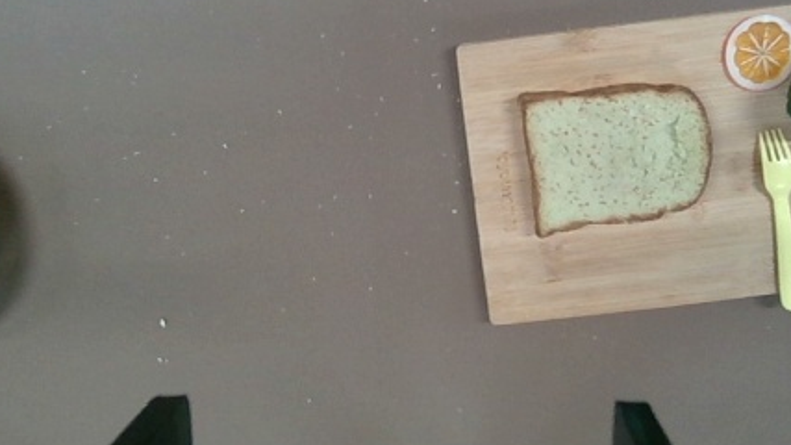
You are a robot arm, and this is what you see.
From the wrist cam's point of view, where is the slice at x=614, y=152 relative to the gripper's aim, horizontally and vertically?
right by 5.4 inches, then up by 0.7 inches
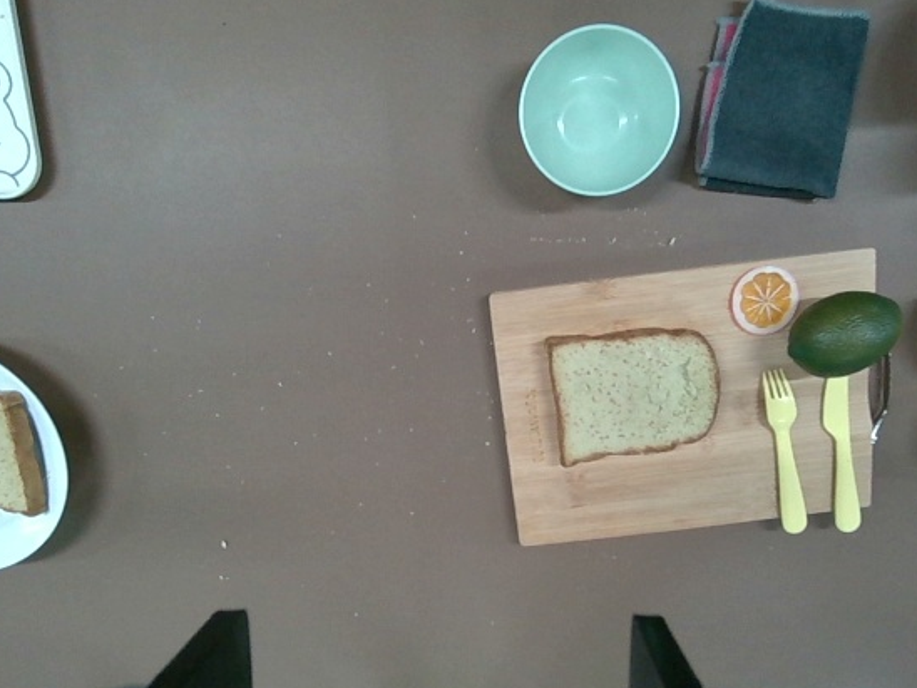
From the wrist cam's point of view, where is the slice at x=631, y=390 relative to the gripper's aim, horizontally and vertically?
right by 5.4 inches, then up by 0.7 inches
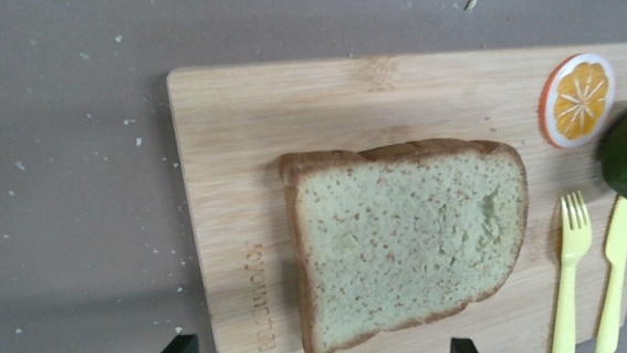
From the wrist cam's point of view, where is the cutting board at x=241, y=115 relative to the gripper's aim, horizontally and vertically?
left by 1.7 inches, then up by 3.6 inches
